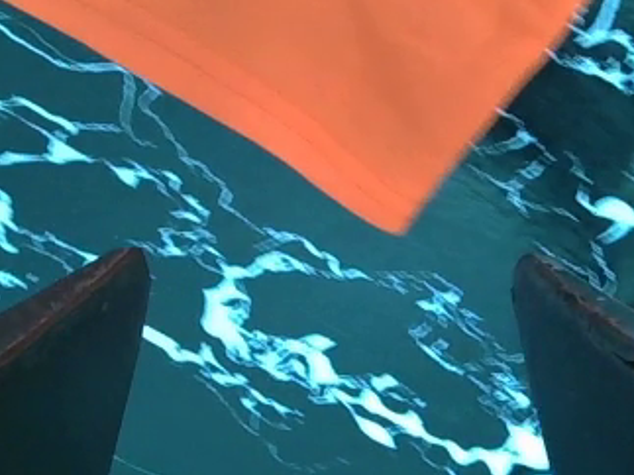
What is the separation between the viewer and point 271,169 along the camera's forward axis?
0.22 m

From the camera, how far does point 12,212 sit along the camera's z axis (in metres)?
0.24

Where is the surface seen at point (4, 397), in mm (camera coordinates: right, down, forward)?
(-36, 18, 91)

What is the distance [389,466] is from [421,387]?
0.04m

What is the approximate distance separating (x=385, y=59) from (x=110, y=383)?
0.341 ft

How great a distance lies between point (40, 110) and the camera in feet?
0.73

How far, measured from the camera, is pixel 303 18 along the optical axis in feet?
0.62

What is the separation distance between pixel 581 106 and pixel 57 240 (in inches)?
6.45

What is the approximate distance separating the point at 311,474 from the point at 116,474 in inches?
3.01

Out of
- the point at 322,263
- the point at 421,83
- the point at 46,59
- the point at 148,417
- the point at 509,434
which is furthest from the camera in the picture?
the point at 148,417

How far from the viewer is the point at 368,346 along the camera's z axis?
0.25 metres

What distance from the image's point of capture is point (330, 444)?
0.911 feet

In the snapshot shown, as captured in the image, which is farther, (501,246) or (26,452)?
(501,246)

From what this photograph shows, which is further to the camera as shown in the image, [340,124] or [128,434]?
[128,434]

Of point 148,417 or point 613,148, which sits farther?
point 148,417

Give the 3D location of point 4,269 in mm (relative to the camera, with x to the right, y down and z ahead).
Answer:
(-103, 10, 257)

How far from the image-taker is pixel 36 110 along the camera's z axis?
0.22 meters

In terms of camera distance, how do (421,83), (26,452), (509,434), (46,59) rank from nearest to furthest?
(26,452) < (421,83) < (46,59) < (509,434)

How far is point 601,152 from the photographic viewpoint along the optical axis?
7.98 inches

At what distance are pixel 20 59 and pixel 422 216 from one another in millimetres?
123

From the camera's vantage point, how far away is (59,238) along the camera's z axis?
24.6 cm

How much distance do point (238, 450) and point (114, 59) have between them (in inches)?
5.93

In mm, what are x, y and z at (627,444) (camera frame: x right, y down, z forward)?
(38, 25, 93)
